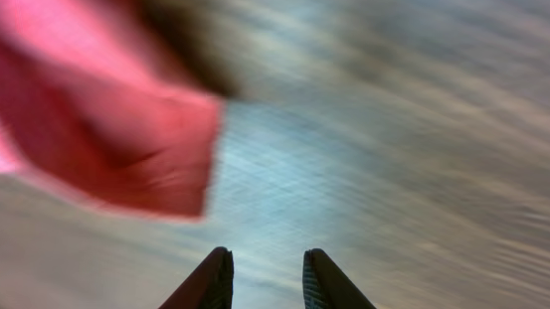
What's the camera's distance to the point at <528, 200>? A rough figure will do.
Close to 14 cm.

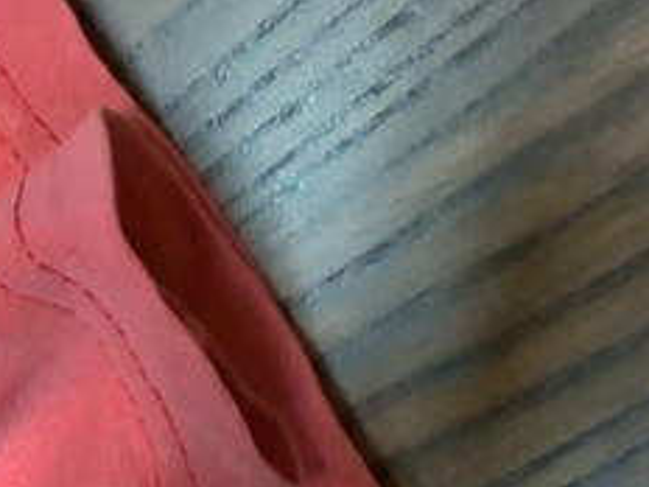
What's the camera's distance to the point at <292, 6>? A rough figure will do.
Close to 12 cm.

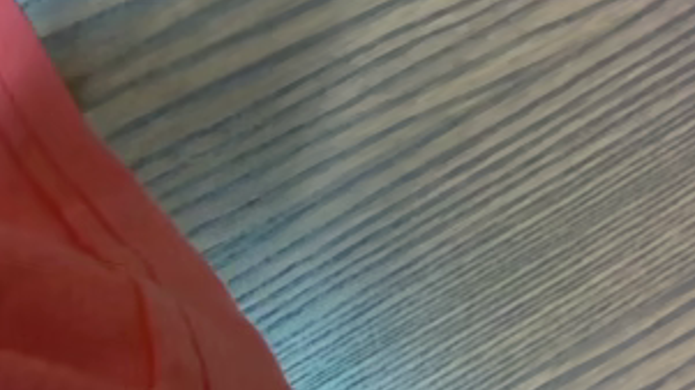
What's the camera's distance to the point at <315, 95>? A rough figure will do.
Close to 20 cm.

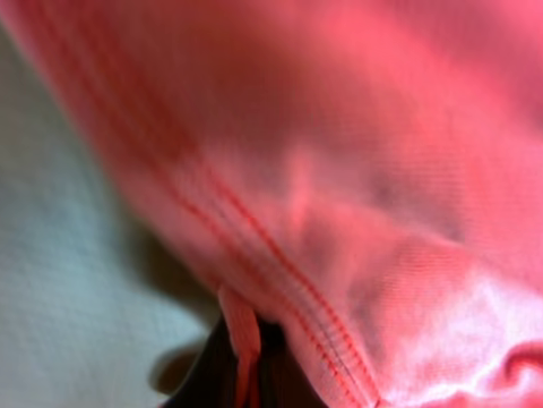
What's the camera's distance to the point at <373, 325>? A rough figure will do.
Close to 12 cm.

